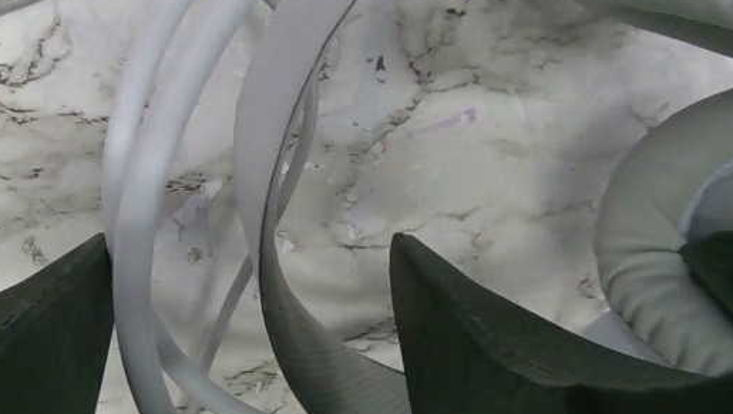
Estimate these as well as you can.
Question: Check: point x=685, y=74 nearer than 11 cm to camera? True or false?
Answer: False.

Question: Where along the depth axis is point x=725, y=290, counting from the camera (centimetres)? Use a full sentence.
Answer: Point x=725, y=290 has a depth from the camera of 16.1 cm.

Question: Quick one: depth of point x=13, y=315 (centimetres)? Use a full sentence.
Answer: The z-distance from the camera to point x=13, y=315 is 8.5 cm.

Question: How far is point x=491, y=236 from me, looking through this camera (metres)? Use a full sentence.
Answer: The camera is separated from point x=491, y=236 by 0.242 m.

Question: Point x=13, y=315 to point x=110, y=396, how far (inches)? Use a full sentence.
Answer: The 3D distance between point x=13, y=315 and point x=110, y=396 comes to 4.9 in.

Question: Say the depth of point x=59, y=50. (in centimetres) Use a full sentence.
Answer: The camera is separated from point x=59, y=50 by 15.7 cm.

